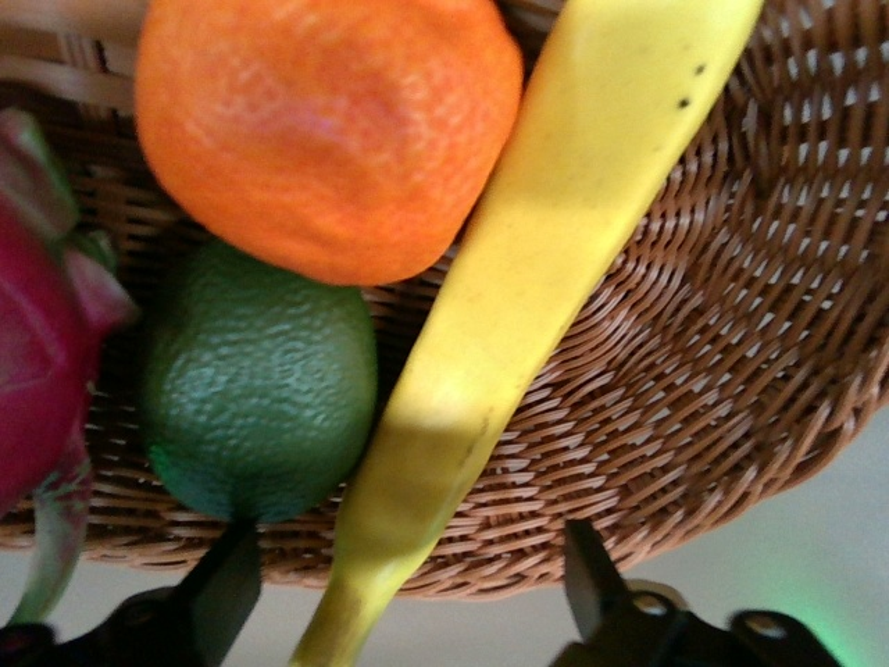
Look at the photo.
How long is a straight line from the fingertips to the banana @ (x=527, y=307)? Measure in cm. 7.9
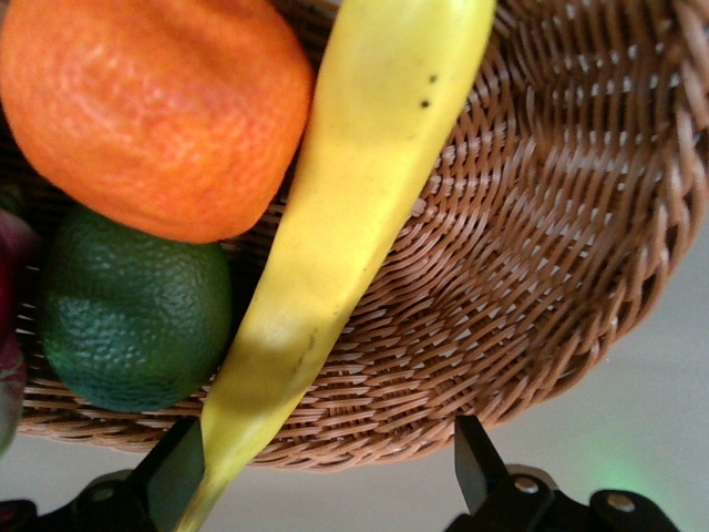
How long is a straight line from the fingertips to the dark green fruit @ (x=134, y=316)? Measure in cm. 8.0
